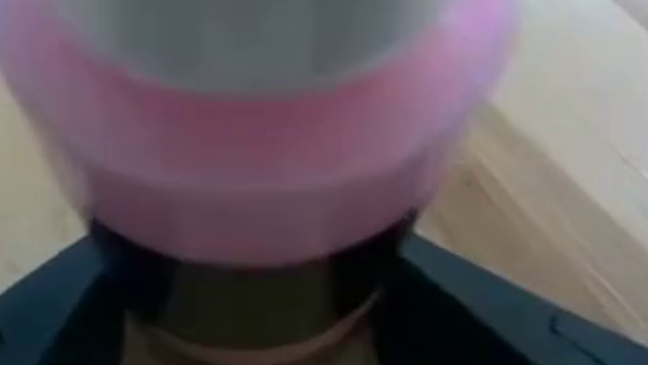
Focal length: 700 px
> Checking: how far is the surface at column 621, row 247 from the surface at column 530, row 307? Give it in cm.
4.6
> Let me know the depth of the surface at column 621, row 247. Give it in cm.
12.2
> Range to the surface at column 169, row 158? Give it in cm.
5.3
